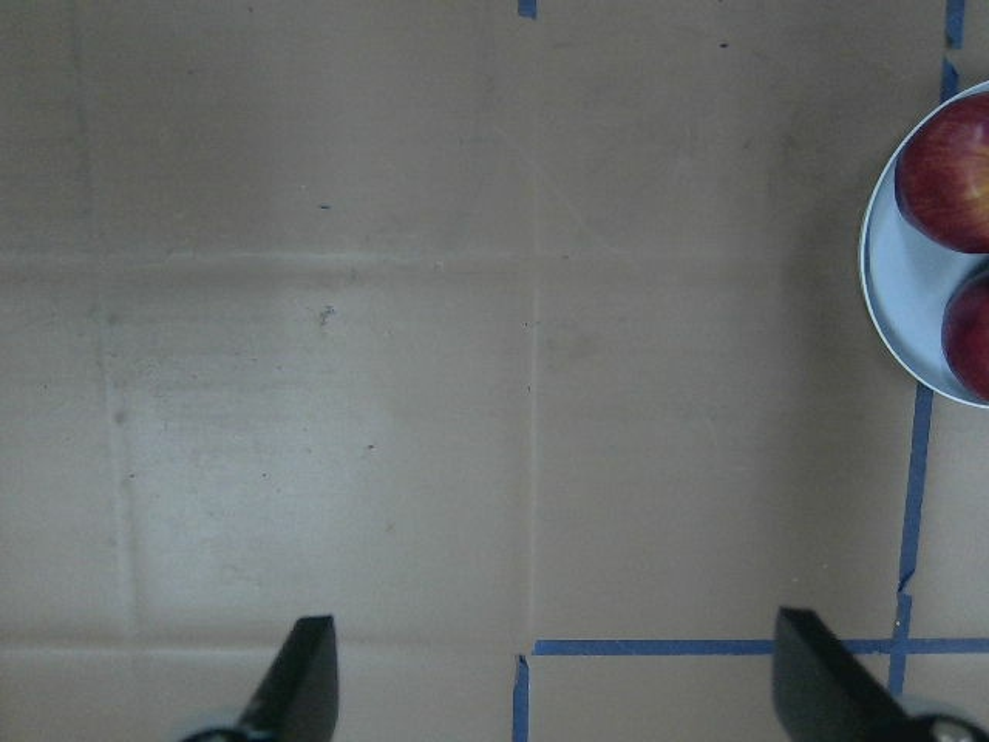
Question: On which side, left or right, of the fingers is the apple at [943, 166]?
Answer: Measured against the claw, the apple at [943, 166] lies right.

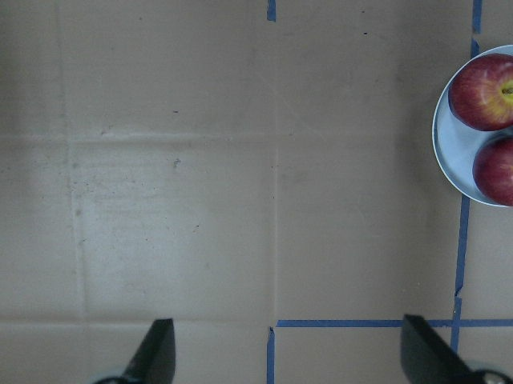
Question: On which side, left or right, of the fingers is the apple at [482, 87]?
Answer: Measured against the claw, the apple at [482, 87] lies right.

